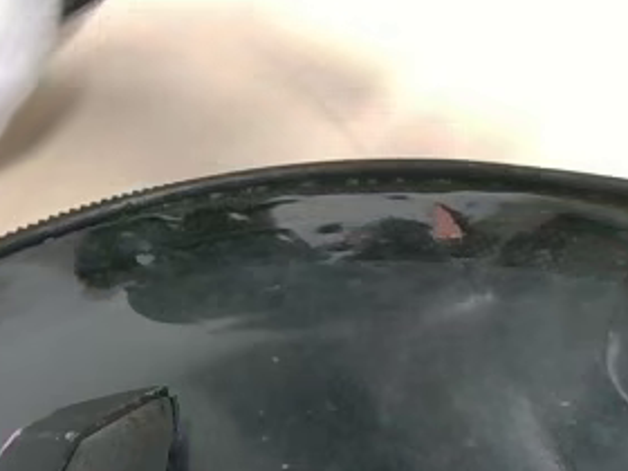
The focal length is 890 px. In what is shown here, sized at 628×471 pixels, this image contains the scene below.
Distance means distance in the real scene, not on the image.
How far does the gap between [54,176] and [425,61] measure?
7.1cm

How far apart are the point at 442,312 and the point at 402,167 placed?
0.081 feet

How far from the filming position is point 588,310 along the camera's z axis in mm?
113

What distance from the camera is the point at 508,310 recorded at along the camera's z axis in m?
0.115

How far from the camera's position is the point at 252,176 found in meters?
0.132

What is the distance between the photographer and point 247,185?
131 mm

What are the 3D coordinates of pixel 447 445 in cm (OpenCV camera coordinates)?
(1.6, 2.5, 10.3)

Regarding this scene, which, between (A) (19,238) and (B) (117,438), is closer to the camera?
(B) (117,438)

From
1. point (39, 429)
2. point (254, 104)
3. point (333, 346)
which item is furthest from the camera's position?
point (254, 104)

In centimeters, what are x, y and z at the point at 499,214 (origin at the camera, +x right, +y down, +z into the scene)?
(2.6, -0.3, 12.4)

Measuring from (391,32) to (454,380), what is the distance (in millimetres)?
89

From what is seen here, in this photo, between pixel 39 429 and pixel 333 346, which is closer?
pixel 39 429

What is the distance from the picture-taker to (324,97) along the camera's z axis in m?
0.166

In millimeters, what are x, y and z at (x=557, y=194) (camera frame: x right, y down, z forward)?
(34, -6, 124)

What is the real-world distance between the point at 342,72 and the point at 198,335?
0.231ft

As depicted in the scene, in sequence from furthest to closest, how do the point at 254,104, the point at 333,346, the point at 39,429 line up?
the point at 254,104, the point at 333,346, the point at 39,429

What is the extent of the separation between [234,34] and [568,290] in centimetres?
8.9

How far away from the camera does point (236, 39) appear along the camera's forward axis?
0.575ft

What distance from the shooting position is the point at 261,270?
0.124 m

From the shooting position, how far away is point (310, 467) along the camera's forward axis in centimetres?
10.3

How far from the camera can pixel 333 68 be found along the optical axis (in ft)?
0.560
